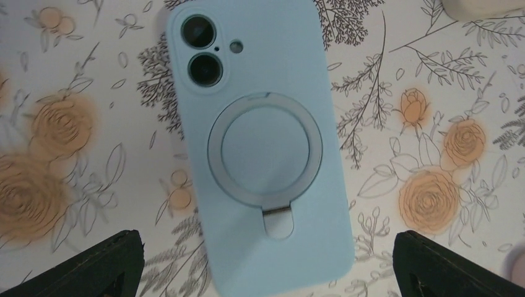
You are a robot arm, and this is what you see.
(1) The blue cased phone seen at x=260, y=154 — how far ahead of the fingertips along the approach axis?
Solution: 4.6 centimeters.
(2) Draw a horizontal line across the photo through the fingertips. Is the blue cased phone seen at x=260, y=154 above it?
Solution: Yes.
